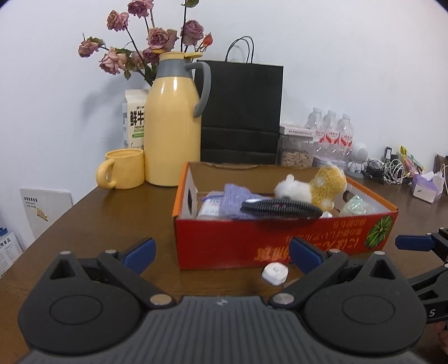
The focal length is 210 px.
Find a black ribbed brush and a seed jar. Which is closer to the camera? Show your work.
Black ribbed brush: pixel (280, 208), depth ≈ 19.0 cm
Seed jar: pixel (297, 151), depth ≈ 59.0 cm
Compare the depths: 19.0 < 59.0
Closer to the camera: black ribbed brush
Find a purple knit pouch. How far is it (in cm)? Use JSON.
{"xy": [235, 199], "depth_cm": 29.9}
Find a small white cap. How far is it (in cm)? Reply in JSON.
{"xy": [275, 275], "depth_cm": 21.4}
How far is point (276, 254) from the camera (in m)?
0.229
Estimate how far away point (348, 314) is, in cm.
4.5
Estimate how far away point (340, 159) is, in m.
0.669
